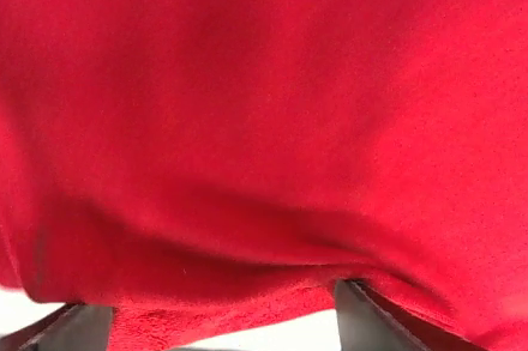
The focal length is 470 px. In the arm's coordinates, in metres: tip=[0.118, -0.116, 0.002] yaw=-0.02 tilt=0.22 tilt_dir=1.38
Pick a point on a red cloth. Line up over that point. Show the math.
Red cloth: pixel (184, 134)
Spot straight below the gripper: (220, 290)
Error right in the picture ≈ -0.008 m
Error up in the picture ≈ 0.056 m
Picture right, in the arm's axes = (cos(yaw), sin(yaw)) = (cos(-0.02), sin(-0.02)) = (1.000, -0.020)
Picture up, in the arm's axes = (-sin(yaw), cos(yaw)) = (0.020, 1.000)
Move = error right × picture right + error up × picture up = -0.008 × (1.000, -0.020) + 0.056 × (0.020, 1.000) = (-0.007, 0.056) m
New position = tip + move = (0.118, -0.116) + (-0.007, 0.056) = (0.111, -0.060) m
Distance to move = √((-0.007)² + 0.056²) = 0.056 m
Lined up already (within 0.02 m)? 0.056 ≥ 0.02, so no
